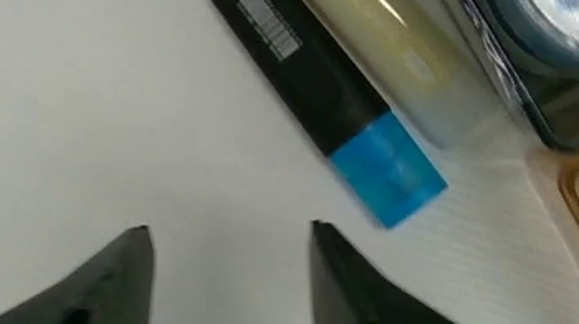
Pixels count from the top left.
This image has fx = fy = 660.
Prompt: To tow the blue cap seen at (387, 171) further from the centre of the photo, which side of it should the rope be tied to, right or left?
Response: Right.

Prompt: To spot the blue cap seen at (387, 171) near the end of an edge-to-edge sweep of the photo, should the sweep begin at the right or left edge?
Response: Left.

